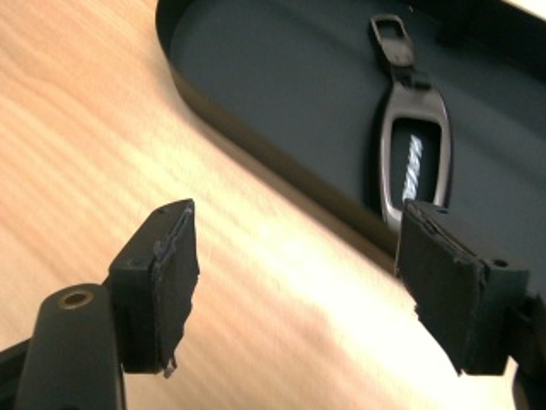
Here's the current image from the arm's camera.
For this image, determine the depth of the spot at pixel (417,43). 23.5 centimetres
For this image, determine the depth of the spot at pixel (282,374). 16.3 centimetres
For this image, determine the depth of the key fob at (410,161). 19.4 centimetres
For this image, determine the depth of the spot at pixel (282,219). 19.0 centimetres
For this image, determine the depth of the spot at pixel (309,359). 16.5 centimetres
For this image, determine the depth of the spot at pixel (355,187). 19.7 centimetres
